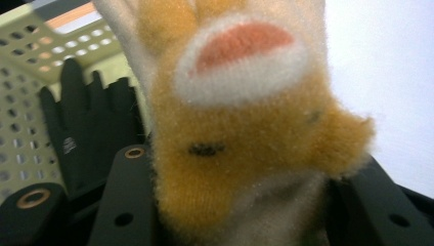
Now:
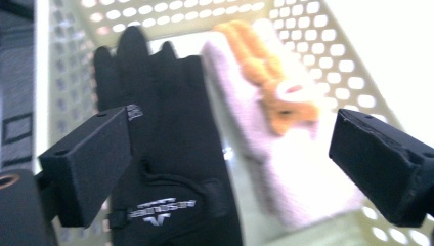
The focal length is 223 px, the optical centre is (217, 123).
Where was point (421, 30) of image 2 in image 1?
out of view
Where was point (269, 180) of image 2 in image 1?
hidden
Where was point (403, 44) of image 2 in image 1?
[348, 12]
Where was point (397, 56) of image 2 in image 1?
[340, 29]
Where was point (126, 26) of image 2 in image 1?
[63, 60]
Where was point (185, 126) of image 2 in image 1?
[115, 150]
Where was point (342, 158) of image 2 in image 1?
on the gripper
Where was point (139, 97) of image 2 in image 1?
[77, 130]
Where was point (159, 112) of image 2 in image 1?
[93, 140]
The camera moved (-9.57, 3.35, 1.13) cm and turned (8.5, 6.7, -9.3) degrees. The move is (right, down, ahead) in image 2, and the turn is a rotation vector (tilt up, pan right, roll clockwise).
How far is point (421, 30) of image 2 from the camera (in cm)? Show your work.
In image 1: out of view, so can't triangulate
Depth ≈ 28.4 cm
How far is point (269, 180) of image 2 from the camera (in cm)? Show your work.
In image 1: hidden, so can't triangulate
Depth ≈ 16.2 cm
